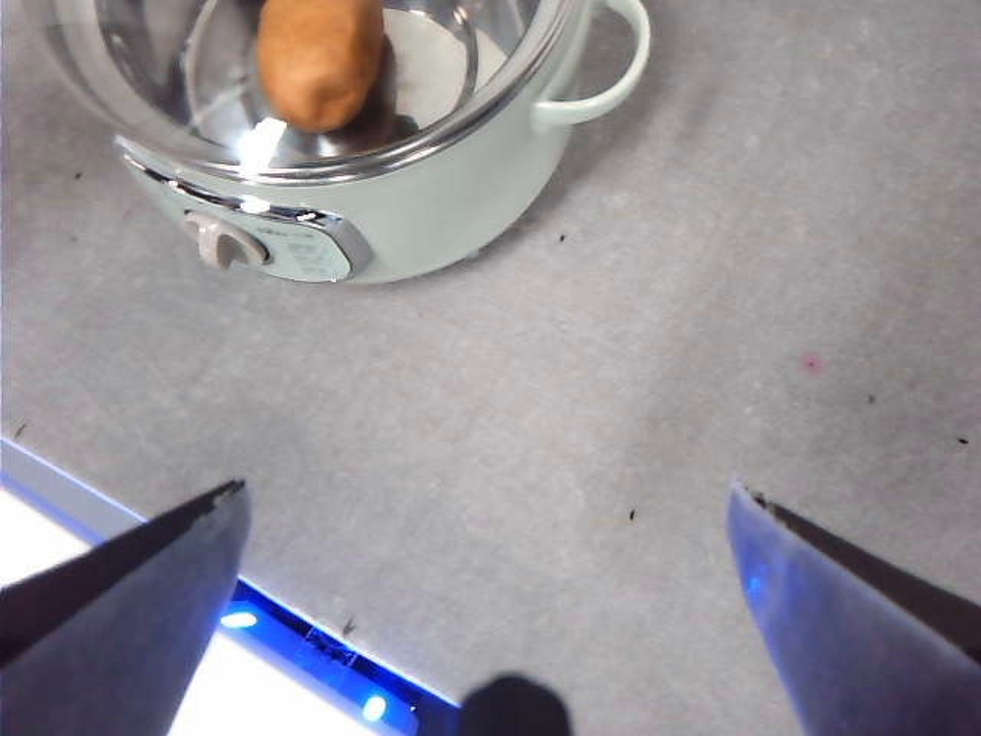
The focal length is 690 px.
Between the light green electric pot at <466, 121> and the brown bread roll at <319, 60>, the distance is 92 mm.
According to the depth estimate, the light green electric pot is 283 mm from the camera.
